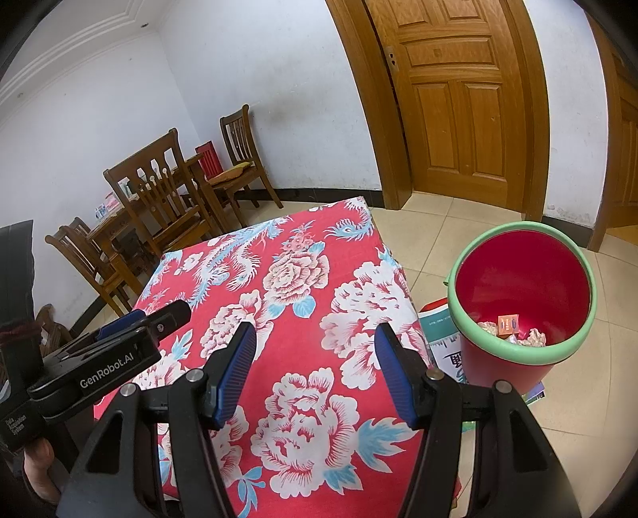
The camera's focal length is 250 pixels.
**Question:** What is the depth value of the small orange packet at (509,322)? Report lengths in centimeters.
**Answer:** 38.4 cm

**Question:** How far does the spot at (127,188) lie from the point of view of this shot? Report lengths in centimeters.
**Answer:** 129.2 cm

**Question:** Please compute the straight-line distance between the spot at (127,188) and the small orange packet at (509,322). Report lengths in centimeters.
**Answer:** 207.3 cm

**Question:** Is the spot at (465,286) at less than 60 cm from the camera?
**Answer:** yes

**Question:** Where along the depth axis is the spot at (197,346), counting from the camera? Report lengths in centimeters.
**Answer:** 31.7 cm

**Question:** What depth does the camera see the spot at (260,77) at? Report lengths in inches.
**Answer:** 52.5 in

